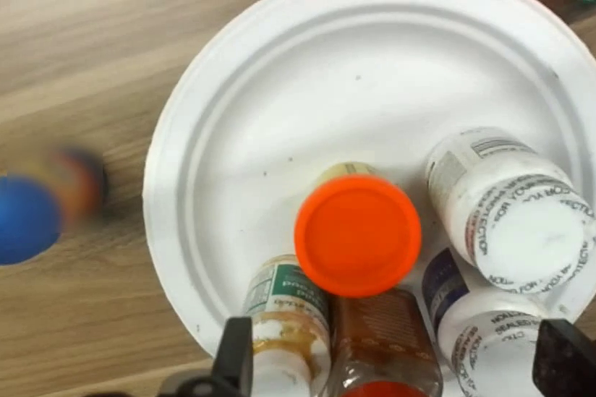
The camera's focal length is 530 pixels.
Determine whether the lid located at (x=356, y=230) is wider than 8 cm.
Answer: No.
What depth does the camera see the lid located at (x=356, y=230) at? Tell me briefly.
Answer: Somewhere near 21.1 cm.
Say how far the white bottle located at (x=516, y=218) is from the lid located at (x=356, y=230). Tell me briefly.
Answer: About 6.2 cm.
